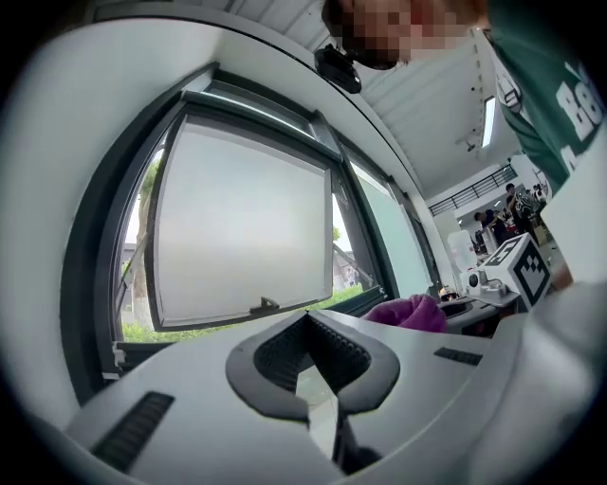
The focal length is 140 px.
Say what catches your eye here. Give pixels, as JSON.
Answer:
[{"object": "cloth", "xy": [410, 312]}]

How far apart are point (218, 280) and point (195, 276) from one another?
2.98 inches

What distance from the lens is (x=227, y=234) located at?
471 millimetres

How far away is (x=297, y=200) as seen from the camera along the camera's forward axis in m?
0.69

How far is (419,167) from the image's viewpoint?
7.241 feet

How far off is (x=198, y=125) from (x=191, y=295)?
61.1cm

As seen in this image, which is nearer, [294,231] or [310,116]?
[294,231]

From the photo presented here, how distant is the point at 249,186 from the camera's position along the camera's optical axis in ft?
1.79

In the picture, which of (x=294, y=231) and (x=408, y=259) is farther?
(x=408, y=259)

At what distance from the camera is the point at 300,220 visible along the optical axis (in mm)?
684

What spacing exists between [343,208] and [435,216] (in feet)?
8.88

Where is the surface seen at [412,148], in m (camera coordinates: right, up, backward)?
(1.722, 1.520, -1.749)

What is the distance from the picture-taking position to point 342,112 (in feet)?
3.37

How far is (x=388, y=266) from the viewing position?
58.8cm

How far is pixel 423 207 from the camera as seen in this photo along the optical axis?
7.518 ft

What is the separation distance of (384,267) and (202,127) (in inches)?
37.09

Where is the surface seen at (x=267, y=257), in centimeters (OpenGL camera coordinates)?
(-14.8, -6.0, -55.6)

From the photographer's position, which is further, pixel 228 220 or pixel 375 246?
pixel 375 246
